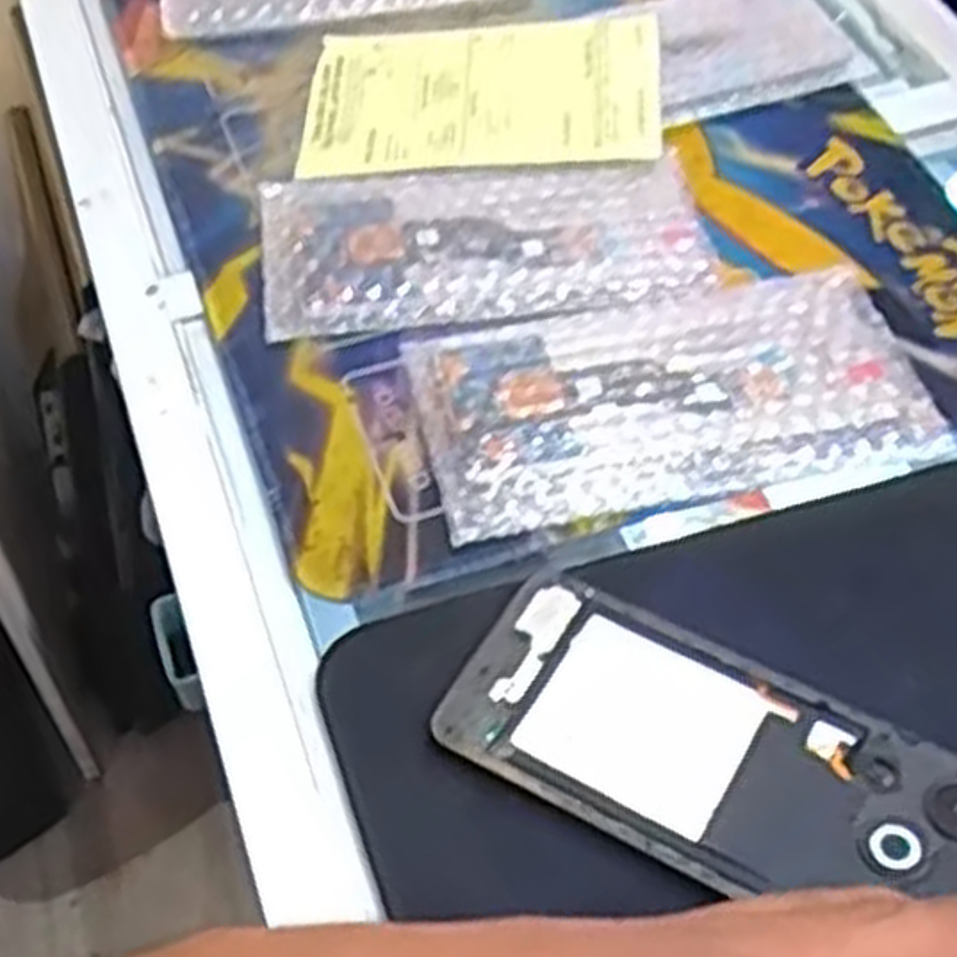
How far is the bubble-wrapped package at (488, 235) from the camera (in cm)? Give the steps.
Edge pixels: (262, 262), (705, 232)
Physical size ≈ 17.7 cm
Size in the image = √((705 - 262)² + (262 - 232)²) = 444 px
Focal length ≈ 1300 px
Distance = focal length × physical size / size in the image = 1300 × 17.7 / 444 = 51.8 cm
